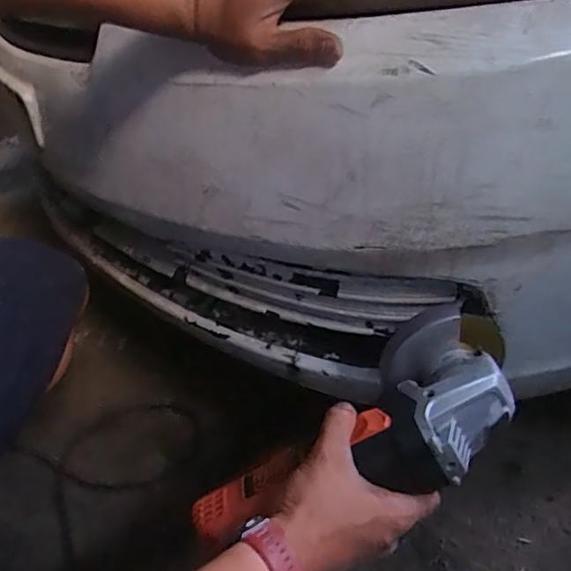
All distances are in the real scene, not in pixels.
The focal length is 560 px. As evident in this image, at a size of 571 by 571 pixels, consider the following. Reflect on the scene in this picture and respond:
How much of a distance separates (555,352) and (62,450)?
2.244ft

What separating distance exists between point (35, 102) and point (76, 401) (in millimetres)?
454

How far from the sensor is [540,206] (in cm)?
39.6

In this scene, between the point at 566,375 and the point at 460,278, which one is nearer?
the point at 460,278

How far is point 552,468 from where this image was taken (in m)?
0.735

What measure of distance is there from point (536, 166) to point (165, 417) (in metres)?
0.674

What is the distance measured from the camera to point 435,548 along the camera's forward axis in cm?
66.5

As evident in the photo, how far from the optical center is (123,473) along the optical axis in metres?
0.805

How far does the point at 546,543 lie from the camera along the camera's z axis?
2.176 feet

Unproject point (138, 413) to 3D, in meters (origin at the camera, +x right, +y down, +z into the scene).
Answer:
(-0.230, 0.201, 0.877)

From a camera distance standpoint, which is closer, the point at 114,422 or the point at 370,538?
the point at 370,538

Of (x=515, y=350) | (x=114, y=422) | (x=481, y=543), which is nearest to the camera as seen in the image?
(x=515, y=350)

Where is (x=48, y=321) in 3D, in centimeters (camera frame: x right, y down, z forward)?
(-21.3, 3.2, 50.4)

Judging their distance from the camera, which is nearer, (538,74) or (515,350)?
(538,74)

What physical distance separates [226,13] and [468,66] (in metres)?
0.178

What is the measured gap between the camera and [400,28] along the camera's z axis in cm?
38.8

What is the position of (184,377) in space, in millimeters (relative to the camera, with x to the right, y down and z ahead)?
(-171, 156, 951)

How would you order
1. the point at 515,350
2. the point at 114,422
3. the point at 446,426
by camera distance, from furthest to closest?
the point at 114,422 → the point at 515,350 → the point at 446,426

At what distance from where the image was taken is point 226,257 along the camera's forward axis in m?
0.556

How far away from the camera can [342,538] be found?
14.39 inches

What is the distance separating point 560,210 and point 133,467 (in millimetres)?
667

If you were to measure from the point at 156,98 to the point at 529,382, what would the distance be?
43.0cm

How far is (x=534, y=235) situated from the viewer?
1.343 feet
